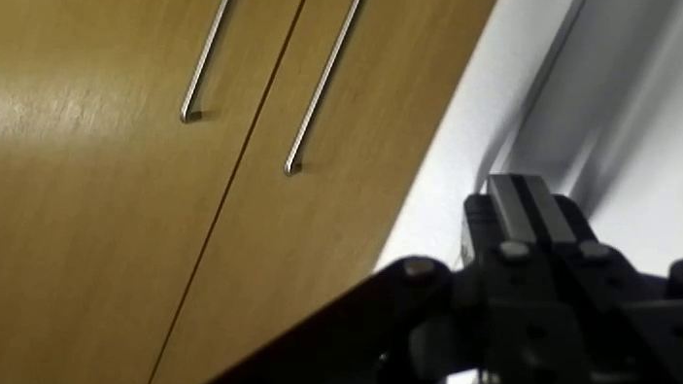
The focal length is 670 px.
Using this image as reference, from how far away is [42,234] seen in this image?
132.9 cm

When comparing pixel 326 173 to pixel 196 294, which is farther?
pixel 196 294

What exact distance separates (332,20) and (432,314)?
1.01 m

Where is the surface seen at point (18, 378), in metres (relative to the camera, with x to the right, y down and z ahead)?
(-0.641, 0.369, 1.413)

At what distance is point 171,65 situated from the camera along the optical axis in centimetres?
118.1

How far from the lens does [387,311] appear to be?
0.11 metres

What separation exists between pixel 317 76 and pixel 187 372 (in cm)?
61.5

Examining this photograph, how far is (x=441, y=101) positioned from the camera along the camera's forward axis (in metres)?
1.07

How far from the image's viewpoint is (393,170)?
111.2 centimetres

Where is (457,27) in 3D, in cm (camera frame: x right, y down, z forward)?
(18.5, -26.2, 103.4)

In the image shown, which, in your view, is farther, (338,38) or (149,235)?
(149,235)

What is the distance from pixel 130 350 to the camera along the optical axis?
1322mm

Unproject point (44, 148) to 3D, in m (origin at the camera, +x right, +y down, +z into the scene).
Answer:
(-0.557, -0.085, 1.291)

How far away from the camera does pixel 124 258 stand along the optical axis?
1287mm

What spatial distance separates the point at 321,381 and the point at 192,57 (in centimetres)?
113.2

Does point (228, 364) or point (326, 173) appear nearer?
point (326, 173)

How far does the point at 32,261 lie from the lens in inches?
53.09

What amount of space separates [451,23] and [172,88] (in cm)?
50.6

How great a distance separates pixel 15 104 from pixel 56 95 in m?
0.09

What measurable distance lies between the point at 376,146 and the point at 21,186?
70.5 cm

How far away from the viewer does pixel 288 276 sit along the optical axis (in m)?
1.20
